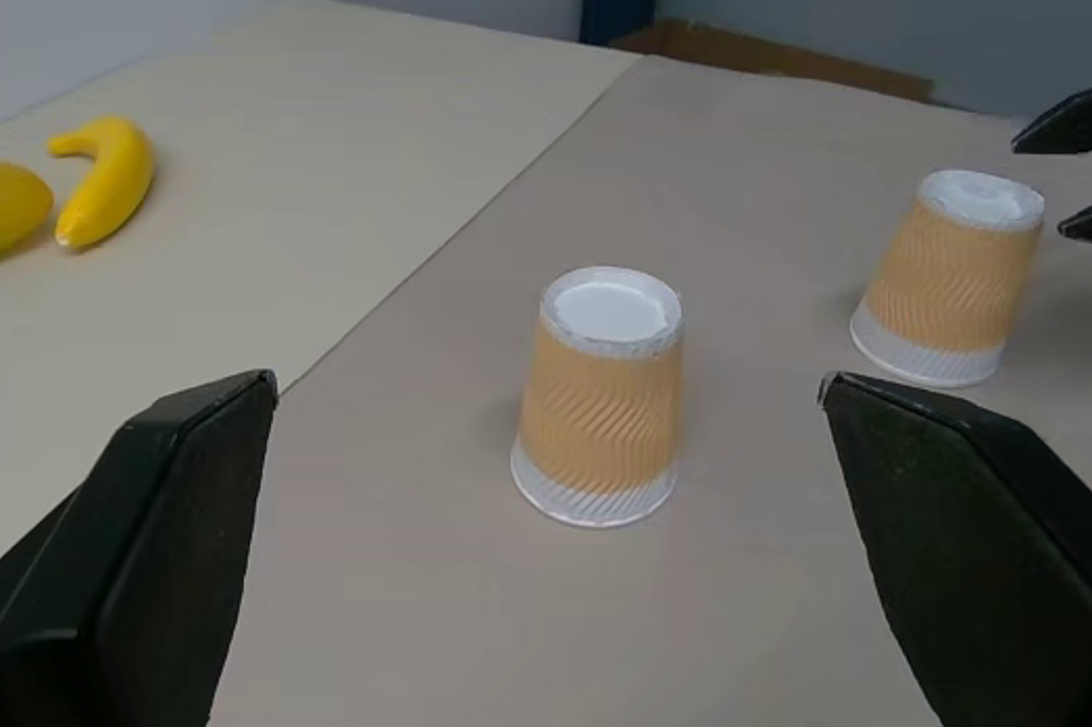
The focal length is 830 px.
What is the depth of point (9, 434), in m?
0.365
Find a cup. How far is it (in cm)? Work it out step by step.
Pixel: (599, 423)
Edges: (582, 525), (631, 272)
Span in the image = sqrt((631 - 582)^2 + (525 - 272)^2) = 258 px
Actual span ≈ 10.0 cm
Distance from the camera = focal length * actual span / span in the image = 830 * 10.0 / 258 = 32.2 cm
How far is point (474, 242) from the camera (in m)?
0.496
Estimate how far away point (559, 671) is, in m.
0.272
